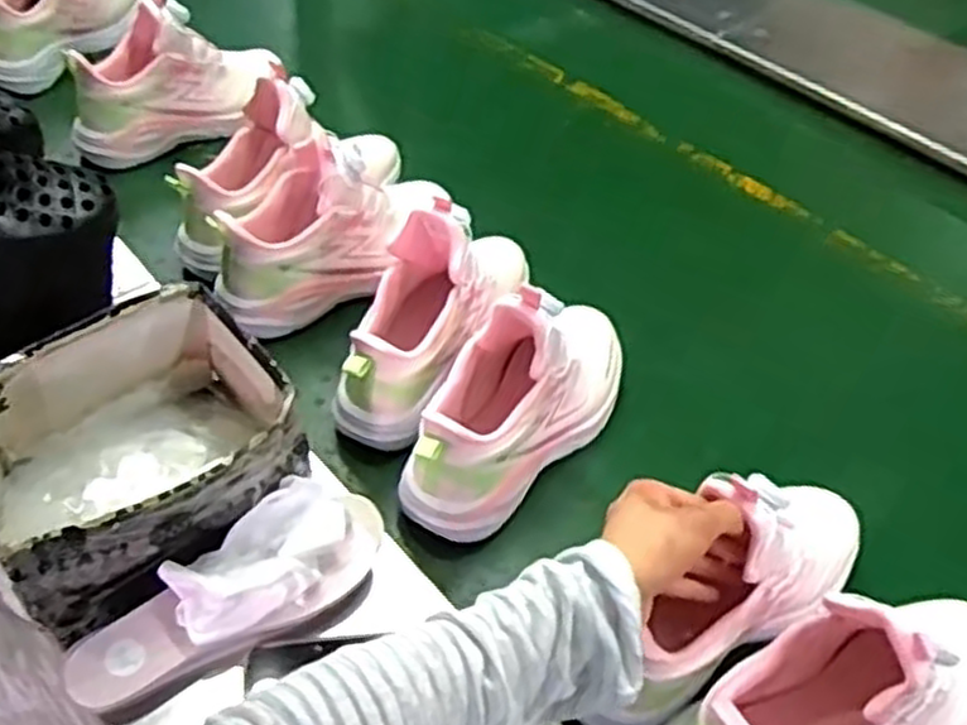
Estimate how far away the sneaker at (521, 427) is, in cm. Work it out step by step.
Opposite edges: (584, 305), (440, 538)
Actual span across the view ≈ 22.0 cm
Span in the image = √((584 - 440)² + (538 - 305)²) = 274 px
Focal length ≈ 920 px
Depth = focal length · actual span / span in the image = 920 · 22.0 / 274 = 73.9 cm
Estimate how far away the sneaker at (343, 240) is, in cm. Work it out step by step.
Opposite edges: (237, 324), (433, 182)
Actual span across the view ≈ 23.4 cm
Span in the image = √((433 - 237)² + (324 - 182)²) = 242 px
Depth = focal length · actual span / span in the image = 920 · 23.4 / 242 = 89.0 cm
